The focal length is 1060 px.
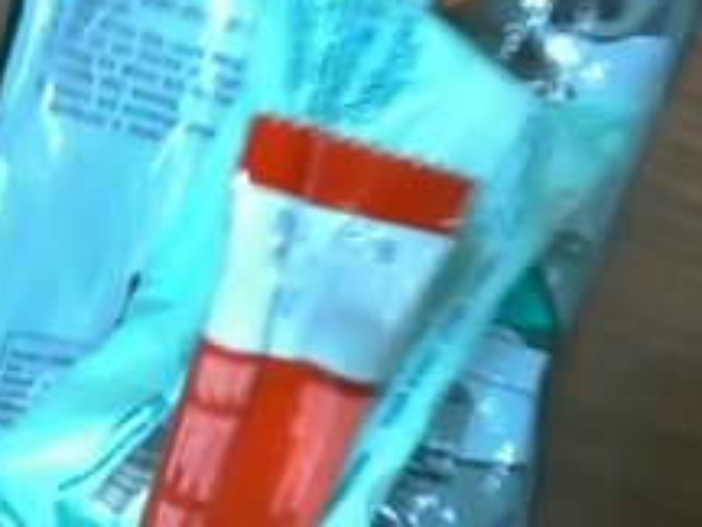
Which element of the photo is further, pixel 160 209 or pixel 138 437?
pixel 160 209

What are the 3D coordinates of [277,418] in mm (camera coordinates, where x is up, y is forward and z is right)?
(-23, 160, -11)

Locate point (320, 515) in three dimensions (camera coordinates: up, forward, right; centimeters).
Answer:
(-4.2, 17.7, -0.5)

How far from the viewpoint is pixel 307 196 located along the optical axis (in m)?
0.145

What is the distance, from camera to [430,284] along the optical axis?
0.523 feet

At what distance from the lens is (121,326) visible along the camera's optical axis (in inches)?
7.49

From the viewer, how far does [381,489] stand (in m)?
0.187

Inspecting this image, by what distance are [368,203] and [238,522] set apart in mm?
60

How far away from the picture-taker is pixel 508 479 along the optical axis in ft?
0.716

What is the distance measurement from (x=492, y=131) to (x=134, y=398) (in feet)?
0.242

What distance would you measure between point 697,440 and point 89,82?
0.518ft

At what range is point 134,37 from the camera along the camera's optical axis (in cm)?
19.6

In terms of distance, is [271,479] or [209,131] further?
[209,131]

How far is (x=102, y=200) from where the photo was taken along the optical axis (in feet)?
0.651

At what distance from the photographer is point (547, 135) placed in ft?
0.592

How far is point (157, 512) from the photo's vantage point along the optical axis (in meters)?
0.172

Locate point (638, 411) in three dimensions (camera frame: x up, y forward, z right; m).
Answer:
(-0.034, 0.243, 0.065)

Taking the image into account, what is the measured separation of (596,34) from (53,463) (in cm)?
13.2

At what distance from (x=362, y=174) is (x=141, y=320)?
6.3 cm

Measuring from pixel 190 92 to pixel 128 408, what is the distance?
62 millimetres
